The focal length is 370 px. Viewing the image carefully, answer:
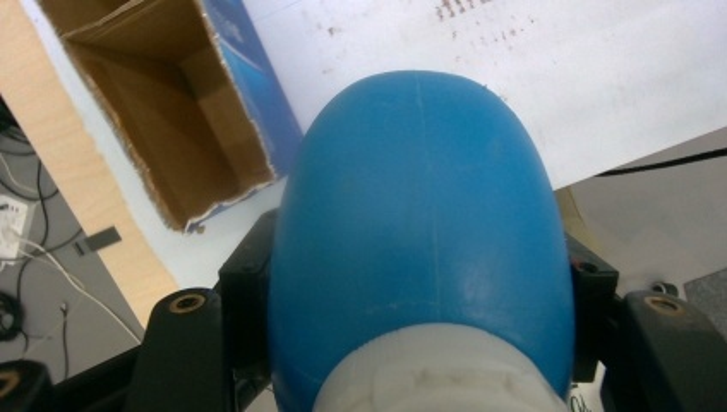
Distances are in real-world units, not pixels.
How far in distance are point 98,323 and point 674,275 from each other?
1831 mm

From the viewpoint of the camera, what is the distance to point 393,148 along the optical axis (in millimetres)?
74

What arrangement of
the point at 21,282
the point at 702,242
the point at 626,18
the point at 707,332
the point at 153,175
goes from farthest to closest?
the point at 21,282 > the point at 702,242 > the point at 626,18 > the point at 153,175 > the point at 707,332

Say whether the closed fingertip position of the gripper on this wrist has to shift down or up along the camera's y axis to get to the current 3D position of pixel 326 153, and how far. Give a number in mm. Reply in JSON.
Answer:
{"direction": "up", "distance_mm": 19}

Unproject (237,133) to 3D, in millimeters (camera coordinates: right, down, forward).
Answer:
(-144, -84, 425)

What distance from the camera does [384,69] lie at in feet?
1.335

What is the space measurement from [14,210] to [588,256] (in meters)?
1.524

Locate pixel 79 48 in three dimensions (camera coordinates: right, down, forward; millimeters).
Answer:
(-202, -112, 263)

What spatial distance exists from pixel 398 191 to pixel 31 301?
63.18 inches

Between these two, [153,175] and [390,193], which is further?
[153,175]

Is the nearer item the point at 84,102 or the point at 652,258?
the point at 84,102

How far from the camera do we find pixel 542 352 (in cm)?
6.5

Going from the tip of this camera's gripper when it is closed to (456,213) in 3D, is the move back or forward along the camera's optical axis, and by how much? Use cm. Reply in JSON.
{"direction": "back", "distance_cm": 4.5}

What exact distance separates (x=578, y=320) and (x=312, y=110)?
0.380 meters

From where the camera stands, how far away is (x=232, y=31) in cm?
29.6

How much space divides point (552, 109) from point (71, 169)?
58.0 cm

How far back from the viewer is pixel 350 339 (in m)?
0.063

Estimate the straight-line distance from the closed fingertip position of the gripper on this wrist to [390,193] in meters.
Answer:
0.045

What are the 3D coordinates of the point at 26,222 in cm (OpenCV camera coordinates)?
(-103.8, 4.7, 113.8)

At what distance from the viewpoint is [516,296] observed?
66 mm

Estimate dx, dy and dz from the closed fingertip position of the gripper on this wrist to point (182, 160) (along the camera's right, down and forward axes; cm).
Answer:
(-17.3, -4.9, 22.0)

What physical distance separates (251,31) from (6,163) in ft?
3.918

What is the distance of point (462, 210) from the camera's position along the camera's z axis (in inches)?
2.70

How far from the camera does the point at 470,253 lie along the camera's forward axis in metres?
0.066

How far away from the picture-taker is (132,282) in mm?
494

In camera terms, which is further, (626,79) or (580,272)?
(626,79)

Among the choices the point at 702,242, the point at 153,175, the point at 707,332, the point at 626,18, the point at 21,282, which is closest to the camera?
the point at 707,332
